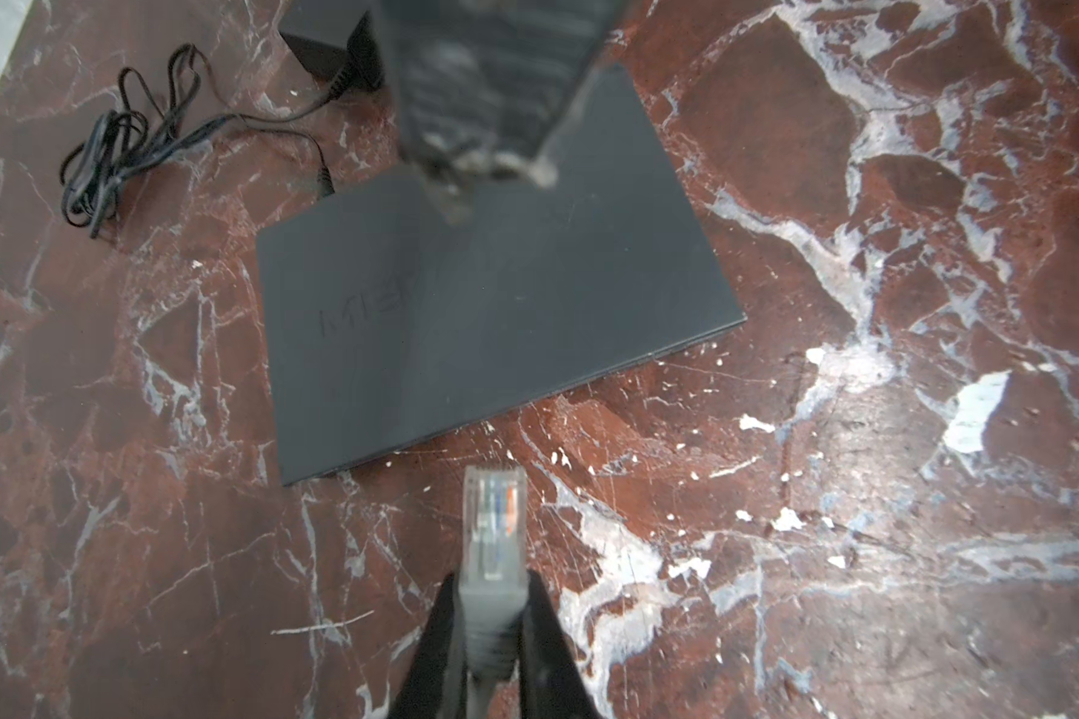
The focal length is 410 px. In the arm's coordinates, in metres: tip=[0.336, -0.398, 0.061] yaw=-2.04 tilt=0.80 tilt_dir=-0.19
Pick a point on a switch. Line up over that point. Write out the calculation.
Switch: pixel (483, 315)
Where the gripper would land: (491, 598)
Offset right in the picture ~ -0.009 m
Offset up in the picture ~ 0.076 m
Picture right, in the arm's axes = (cos(yaw), sin(yaw)) = (cos(-2.04), sin(-2.04)) = (-0.452, -0.892)
Picture up, in the arm's axes = (-sin(yaw), cos(yaw)) = (0.892, -0.452)
Move = offset right * picture right + offset up * picture up = -0.009 * (-0.452, -0.892) + 0.076 * (0.892, -0.452) = (0.072, -0.026) m
Target = tip + move = (0.336, -0.398) + (0.072, -0.026) = (0.408, -0.424) m
Length of the move = sqrt(0.072**2 + (-0.026)**2) = 0.077 m
Lined up before the move (within 0.02 m)? 0.077 >= 0.02, so no
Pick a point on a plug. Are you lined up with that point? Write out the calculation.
Plug: pixel (492, 523)
Where the gripper would land: (491, 598)
Offset right in the picture ~ 0.006 m
Offset up in the picture ~ 0.017 m
Picture right, in the arm's axes = (cos(yaw), sin(yaw)) = (cos(-2.04), sin(-2.04)) = (-0.452, -0.892)
Picture up, in the arm's axes = (-sin(yaw), cos(yaw)) = (0.892, -0.452)
Move = offset right * picture right + offset up * picture up = 0.006 * (-0.452, -0.892) + 0.017 * (0.892, -0.452) = (0.012, -0.013) m
Target = tip + move = (0.336, -0.398) + (0.012, -0.013) = (0.348, -0.411) m
Length of the move = sqrt(0.012**2 + (-0.013)**2) = 0.018 m
Lined up (within 0.02 m)? 0.018 < 0.02, so yes
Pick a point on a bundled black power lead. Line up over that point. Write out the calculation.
Bundled black power lead: pixel (117, 144)
Where the gripper would land: (491, 598)
Offset right in the picture ~ -0.240 m
Offset up in the picture ~ 0.211 m
Picture right, in the arm's axes = (cos(yaw), sin(yaw)) = (cos(-2.04), sin(-2.04)) = (-0.452, -0.892)
Picture up, in the arm's axes = (-sin(yaw), cos(yaw)) = (0.892, -0.452)
Move = offset right * picture right + offset up * picture up = -0.240 * (-0.452, -0.892) + 0.211 * (0.892, -0.452) = (0.297, 0.119) m
Target = tip + move = (0.336, -0.398) + (0.297, 0.119) = (0.633, -0.279) m
Length of the move = sqrt(0.297**2 + 0.119**2) = 0.320 m
Lined up before the move (within 0.02 m)? 0.320 >= 0.02, so no
